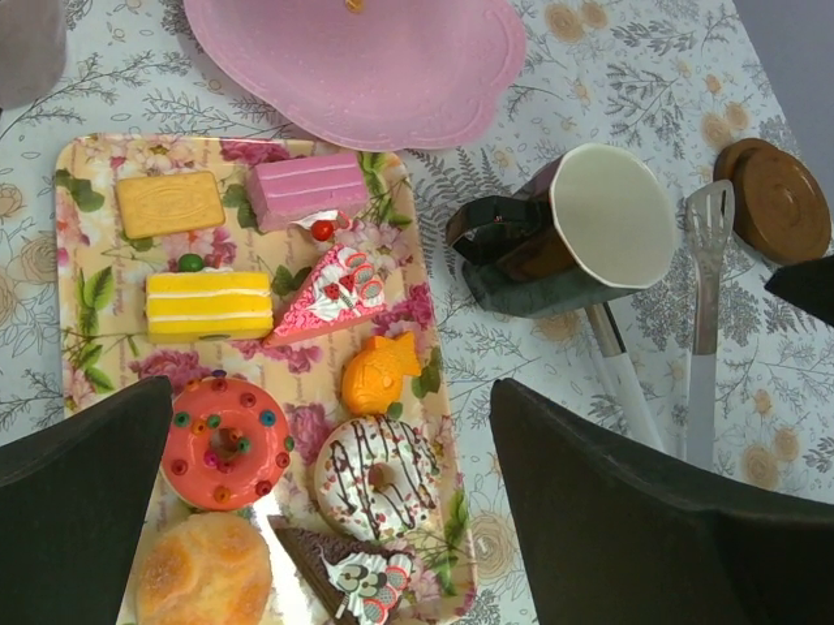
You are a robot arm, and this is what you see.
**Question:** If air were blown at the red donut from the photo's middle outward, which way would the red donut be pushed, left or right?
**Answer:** Left.

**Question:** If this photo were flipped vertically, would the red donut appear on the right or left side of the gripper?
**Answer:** Left.

